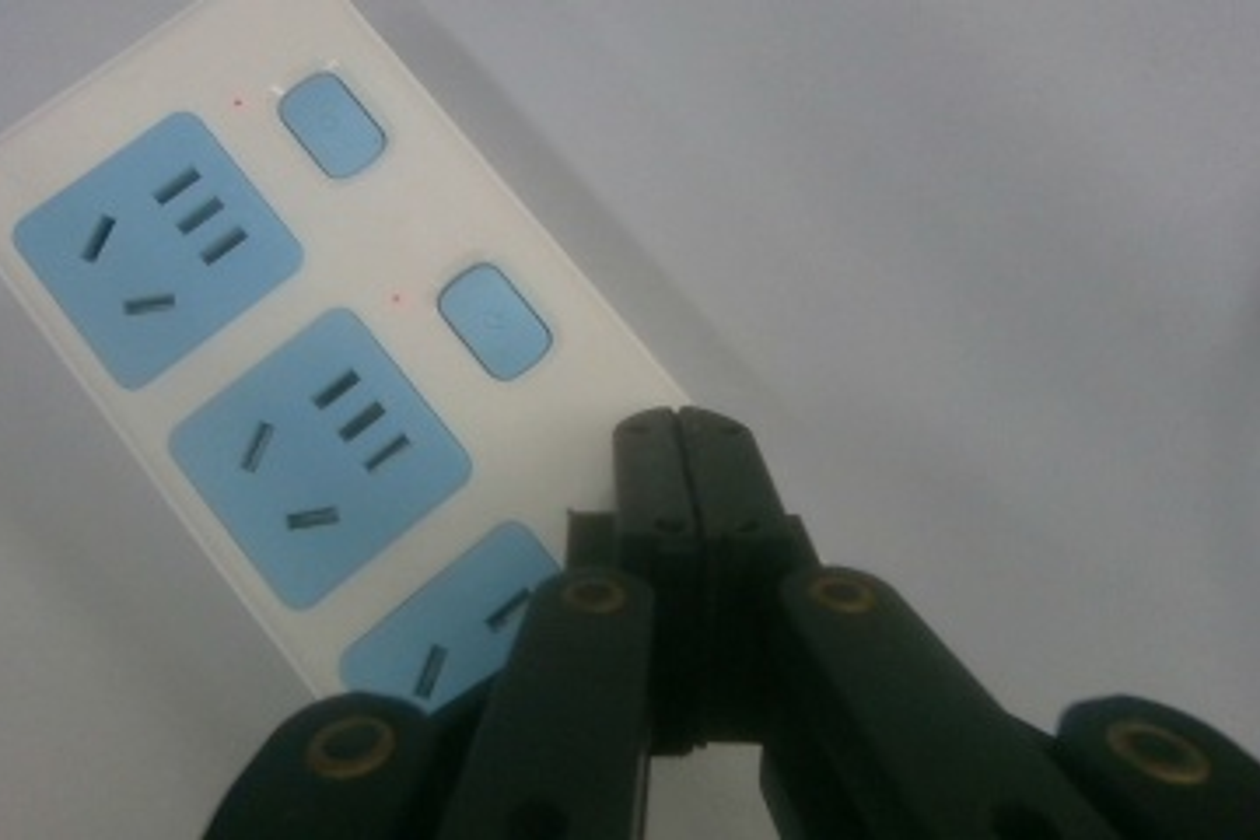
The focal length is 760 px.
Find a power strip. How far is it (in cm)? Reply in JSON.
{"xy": [365, 372], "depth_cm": 11.5}
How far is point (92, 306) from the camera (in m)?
0.12
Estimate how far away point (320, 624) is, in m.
0.11
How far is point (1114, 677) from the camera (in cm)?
14.2
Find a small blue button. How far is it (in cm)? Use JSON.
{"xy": [334, 127], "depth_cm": 12.1}
